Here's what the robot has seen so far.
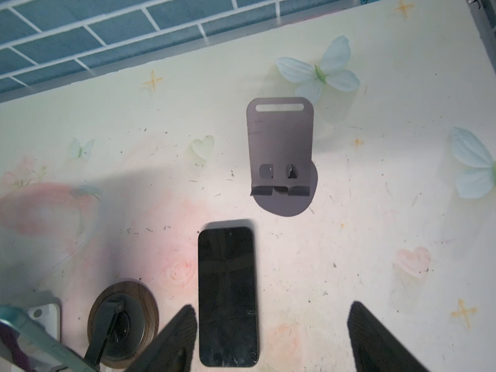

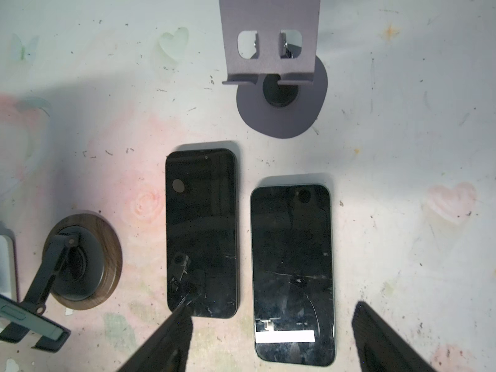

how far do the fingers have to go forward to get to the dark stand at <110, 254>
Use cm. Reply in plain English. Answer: It's 10.2 cm.
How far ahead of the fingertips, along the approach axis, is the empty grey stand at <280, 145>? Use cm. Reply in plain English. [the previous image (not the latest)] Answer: It's 13.3 cm.
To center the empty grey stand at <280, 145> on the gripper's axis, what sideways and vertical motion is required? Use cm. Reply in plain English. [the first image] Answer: Shift it 1.2 cm to the right and 3.7 cm up.
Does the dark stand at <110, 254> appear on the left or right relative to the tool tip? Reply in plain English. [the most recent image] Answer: I'd say left.
